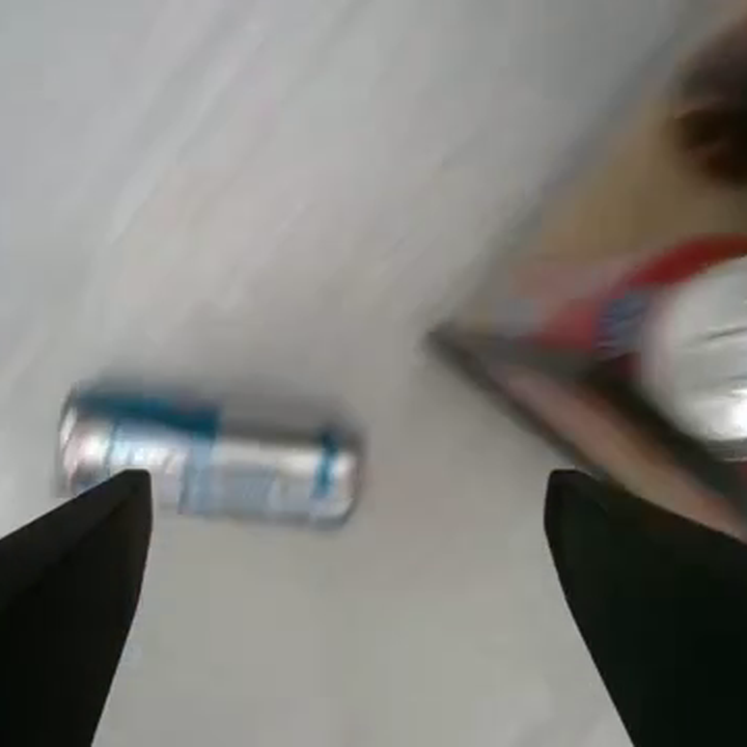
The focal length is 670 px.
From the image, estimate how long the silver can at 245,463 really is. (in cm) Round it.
Estimated 14 cm.
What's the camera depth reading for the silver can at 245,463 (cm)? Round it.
Around 31 cm.
